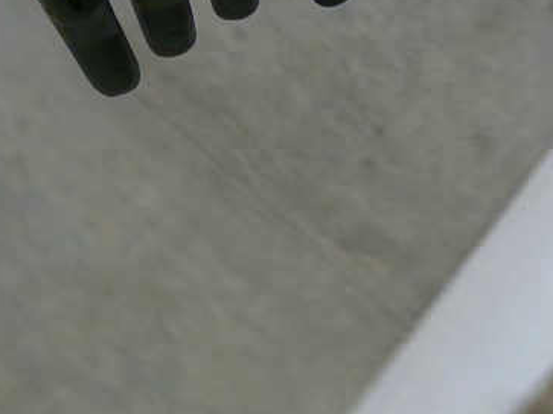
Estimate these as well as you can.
**Question:** If I drew a straight line from the grey concrete wall at (87,315) to point (261,291), how long would it be in centimeters? Just the number.
**Answer:** 16.4

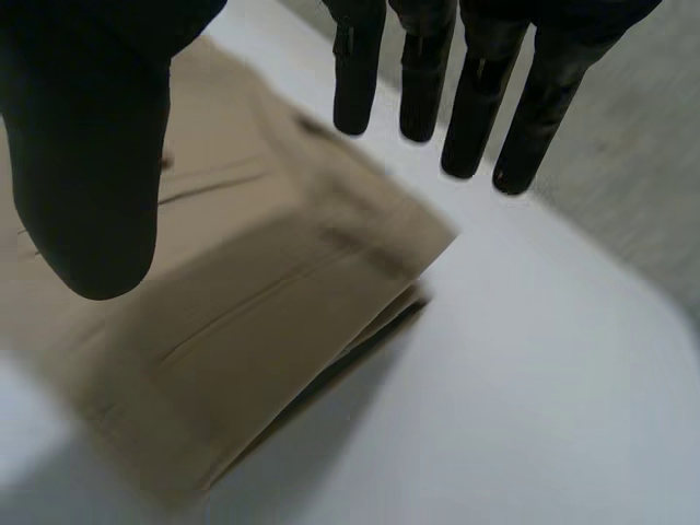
**Question:** If I drew a straight line from point (571,155) to point (631,98), how long would it be in centimeters? Just the number.
**Answer:** 9.3

